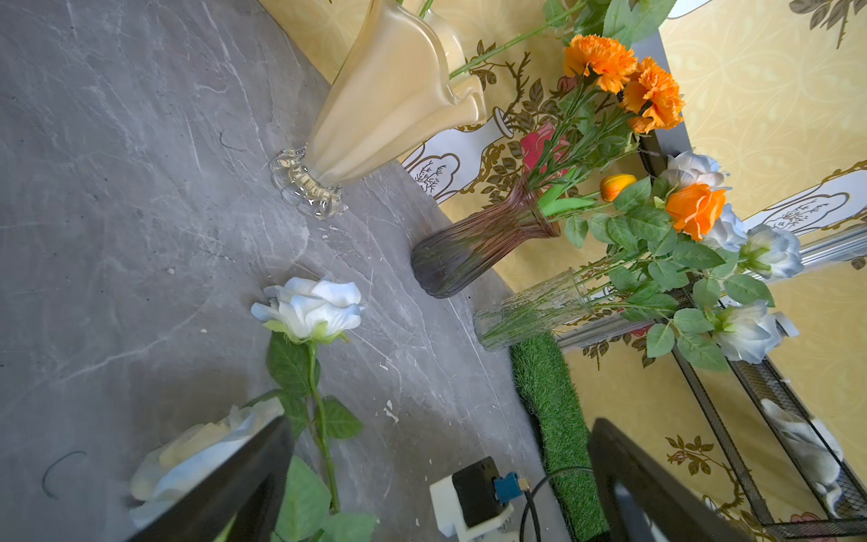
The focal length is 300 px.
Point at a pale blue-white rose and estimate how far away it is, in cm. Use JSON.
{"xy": [314, 309], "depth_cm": 26.9}
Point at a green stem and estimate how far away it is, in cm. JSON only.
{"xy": [311, 345], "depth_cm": 29.0}
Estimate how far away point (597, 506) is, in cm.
61.5
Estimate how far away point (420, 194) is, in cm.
64.1
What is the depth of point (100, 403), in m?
0.180
